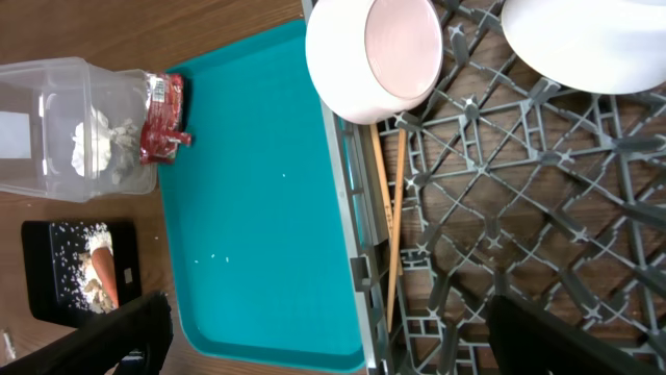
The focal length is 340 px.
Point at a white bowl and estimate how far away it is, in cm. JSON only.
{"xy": [373, 38], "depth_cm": 23.6}
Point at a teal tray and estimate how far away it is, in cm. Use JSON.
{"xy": [264, 290], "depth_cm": 44.4}
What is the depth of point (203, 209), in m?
0.480
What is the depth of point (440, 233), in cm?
33.8
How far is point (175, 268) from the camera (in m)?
0.496
